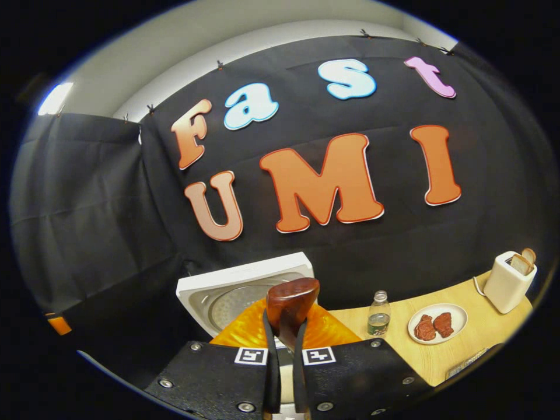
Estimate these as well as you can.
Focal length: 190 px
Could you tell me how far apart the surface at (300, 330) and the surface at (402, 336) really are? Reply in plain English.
The vector from the surface at (300, 330) to the surface at (402, 336) has a length of 20.8 inches.

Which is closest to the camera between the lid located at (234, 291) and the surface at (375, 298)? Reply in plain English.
Looking at the lid located at (234, 291) and the surface at (375, 298), the camera sits closer to the lid located at (234, 291).

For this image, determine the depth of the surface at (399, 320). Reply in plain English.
Measured from the camera, the surface at (399, 320) is 15.9 inches away.

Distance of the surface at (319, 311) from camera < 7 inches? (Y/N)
Y

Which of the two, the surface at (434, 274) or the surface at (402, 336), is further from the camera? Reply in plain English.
Between the surface at (434, 274) and the surface at (402, 336), the greater distance from the camera belongs to the surface at (434, 274).

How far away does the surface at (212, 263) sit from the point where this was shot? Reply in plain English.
The depth of the surface at (212, 263) is 34.5 inches.

